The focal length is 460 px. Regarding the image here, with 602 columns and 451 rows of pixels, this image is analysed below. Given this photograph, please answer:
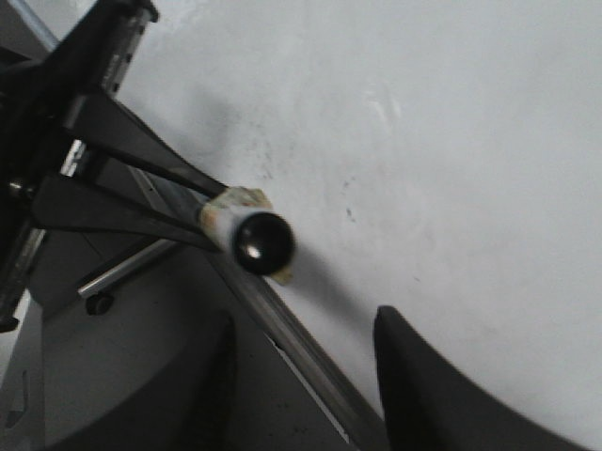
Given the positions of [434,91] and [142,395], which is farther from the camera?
[434,91]

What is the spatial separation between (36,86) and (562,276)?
0.212m

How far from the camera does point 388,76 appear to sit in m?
0.222

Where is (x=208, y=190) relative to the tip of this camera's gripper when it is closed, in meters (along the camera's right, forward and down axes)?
(-0.038, 0.062, -0.042)

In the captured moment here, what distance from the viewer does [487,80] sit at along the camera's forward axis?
191 millimetres

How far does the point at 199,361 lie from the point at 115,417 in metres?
0.019

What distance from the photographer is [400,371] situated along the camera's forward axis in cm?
8.6

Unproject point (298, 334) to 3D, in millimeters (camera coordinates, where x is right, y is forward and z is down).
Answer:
(-3, 260, 67)

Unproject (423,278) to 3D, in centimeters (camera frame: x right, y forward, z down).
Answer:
(5.4, 21.1, 2.9)

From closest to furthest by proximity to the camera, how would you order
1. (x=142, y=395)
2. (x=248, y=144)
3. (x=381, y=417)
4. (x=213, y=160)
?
(x=142, y=395), (x=381, y=417), (x=248, y=144), (x=213, y=160)

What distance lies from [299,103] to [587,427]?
198 mm

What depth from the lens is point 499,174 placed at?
0.188 m

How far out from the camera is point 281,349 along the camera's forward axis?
0.267m

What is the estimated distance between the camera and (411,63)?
21.4cm

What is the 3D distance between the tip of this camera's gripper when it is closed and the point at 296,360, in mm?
148

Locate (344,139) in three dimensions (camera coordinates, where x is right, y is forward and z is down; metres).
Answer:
(0.021, 0.239, -0.040)

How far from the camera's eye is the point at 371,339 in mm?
230

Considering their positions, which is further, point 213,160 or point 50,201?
point 213,160

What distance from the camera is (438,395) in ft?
0.235

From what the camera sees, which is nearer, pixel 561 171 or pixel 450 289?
pixel 561 171

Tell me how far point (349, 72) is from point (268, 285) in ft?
0.429

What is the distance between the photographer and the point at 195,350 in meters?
0.091

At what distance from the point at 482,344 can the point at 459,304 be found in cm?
1.8

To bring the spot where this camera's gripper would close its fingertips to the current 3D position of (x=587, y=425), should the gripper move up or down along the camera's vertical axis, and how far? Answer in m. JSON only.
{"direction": "down", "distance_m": 0.044}

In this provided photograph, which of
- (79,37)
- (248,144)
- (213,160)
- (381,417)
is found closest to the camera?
(79,37)

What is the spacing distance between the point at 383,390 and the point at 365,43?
0.178 meters

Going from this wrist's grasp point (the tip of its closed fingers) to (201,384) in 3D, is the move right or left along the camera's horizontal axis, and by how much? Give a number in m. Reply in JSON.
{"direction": "left", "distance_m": 0.019}
